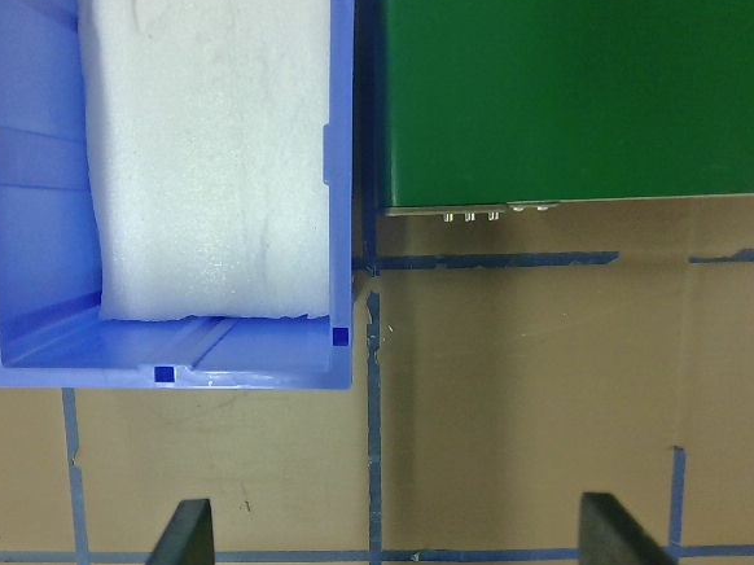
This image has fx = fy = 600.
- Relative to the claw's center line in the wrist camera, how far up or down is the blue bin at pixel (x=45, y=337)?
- Up by 0.8 centimetres
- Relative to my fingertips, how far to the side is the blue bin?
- Left by 19.7 centimetres
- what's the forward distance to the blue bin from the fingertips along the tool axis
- About 20.8 centimetres
